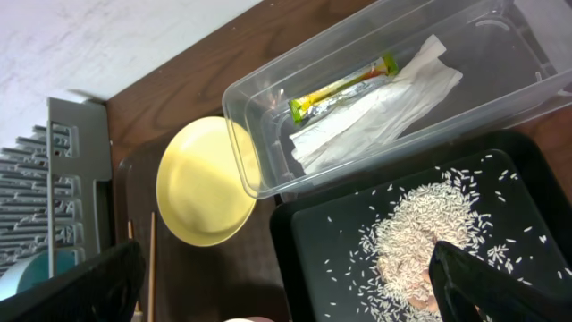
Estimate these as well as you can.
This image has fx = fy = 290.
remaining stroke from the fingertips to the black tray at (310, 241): 21.0 centimeters
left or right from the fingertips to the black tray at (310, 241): Right
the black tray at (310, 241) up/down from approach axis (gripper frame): 16.8 centimeters down
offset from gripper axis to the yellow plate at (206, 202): 11.7 centimeters left, then 16.5 centimeters down
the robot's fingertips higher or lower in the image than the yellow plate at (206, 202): Lower
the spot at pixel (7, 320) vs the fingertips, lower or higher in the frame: Lower
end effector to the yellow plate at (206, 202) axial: 29.2 centimeters
